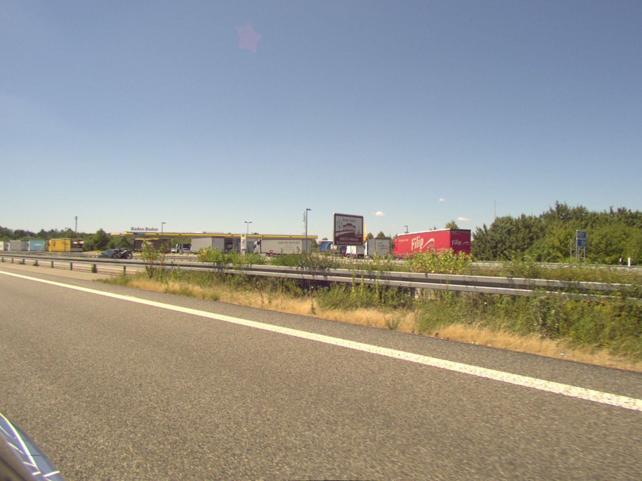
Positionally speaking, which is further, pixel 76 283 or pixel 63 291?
pixel 76 283

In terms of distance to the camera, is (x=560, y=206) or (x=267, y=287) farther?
(x=560, y=206)

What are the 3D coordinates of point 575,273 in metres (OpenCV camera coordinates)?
(4.10, 0.51, 6.30)

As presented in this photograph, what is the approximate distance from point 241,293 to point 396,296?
499cm

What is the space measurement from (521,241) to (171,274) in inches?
1633

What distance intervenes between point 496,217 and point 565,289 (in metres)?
47.4

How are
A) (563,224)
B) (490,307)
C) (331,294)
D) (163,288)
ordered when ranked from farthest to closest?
(563,224) → (163,288) → (331,294) → (490,307)

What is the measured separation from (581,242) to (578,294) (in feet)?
117

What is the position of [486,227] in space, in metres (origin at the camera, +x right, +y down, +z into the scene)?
(21.54, -1.66, 51.25)

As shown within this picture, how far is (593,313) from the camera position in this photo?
5.88 meters

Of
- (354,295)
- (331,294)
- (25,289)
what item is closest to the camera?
(354,295)

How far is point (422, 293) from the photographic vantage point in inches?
341

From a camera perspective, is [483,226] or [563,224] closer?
[563,224]

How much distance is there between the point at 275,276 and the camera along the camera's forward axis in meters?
11.5

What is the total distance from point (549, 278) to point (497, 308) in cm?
99

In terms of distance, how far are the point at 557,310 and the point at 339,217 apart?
96.9 feet

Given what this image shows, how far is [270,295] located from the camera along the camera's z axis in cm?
1140

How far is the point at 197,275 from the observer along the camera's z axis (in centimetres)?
1418

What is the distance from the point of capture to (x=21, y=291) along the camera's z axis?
1368 cm

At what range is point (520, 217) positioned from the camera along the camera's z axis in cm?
4952

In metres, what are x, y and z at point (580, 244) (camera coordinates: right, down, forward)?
(25.77, 0.37, 38.73)

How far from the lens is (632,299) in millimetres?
5762

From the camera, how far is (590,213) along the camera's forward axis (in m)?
45.3
